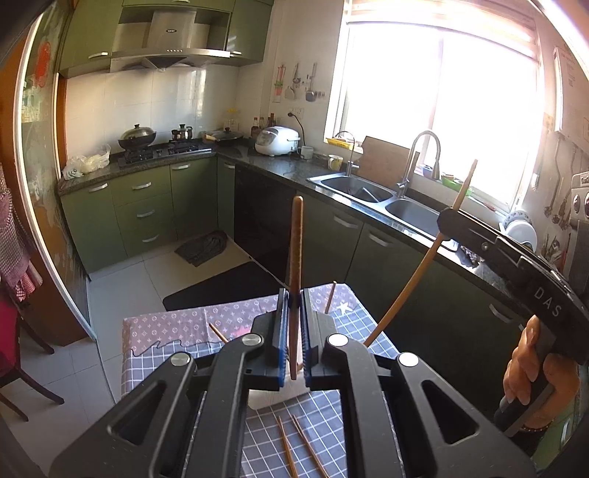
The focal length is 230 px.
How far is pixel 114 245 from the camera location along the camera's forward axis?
4.291ft

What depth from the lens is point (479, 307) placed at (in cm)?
60.6

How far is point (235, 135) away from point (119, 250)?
52.37 inches

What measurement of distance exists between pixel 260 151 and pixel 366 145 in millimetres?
747

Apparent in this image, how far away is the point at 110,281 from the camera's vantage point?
1309 mm

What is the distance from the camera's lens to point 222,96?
1.84 m

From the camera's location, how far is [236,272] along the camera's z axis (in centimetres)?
164.6

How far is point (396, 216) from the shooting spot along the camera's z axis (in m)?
1.09

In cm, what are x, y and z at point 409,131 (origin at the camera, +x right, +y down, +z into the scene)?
(73.4, -68.4, 116.1)

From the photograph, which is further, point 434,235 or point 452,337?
point 434,235

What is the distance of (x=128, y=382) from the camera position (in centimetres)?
29.2

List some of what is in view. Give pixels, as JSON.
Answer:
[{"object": "dark brown chopstick", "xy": [295, 265]}]

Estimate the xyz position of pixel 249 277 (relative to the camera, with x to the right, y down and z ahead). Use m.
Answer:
(-0.316, 0.264, 1.614)

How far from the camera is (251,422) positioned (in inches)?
11.59

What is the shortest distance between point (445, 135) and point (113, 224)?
2.26 m

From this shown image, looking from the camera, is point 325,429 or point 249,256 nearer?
point 325,429

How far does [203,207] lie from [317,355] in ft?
6.17

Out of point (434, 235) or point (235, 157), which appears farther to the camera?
point (235, 157)
